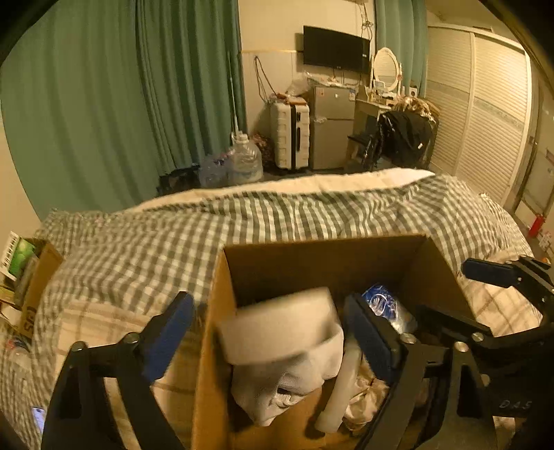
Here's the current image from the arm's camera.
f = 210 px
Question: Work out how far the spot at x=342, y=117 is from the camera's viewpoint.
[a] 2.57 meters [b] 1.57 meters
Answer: [b] 1.57 meters

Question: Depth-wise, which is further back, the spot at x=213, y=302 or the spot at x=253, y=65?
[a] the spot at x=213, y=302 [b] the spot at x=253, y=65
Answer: [b] the spot at x=253, y=65

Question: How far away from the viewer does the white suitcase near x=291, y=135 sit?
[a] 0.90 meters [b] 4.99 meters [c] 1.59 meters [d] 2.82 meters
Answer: [c] 1.59 meters

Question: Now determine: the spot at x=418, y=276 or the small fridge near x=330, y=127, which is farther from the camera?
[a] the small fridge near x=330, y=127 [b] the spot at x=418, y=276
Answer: [a] the small fridge near x=330, y=127

